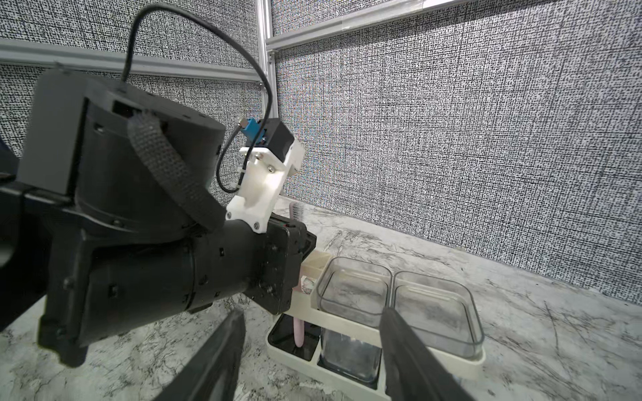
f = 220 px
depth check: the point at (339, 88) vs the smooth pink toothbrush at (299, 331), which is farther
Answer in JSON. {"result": "point at (339, 88)"}
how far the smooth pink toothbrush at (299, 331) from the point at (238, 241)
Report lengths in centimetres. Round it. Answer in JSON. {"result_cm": 17}
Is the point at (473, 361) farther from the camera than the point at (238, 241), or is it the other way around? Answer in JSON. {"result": "point at (473, 361)"}
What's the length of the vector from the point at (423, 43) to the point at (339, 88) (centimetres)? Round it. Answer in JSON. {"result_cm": 23}
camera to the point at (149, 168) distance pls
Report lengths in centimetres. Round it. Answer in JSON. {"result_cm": 9}
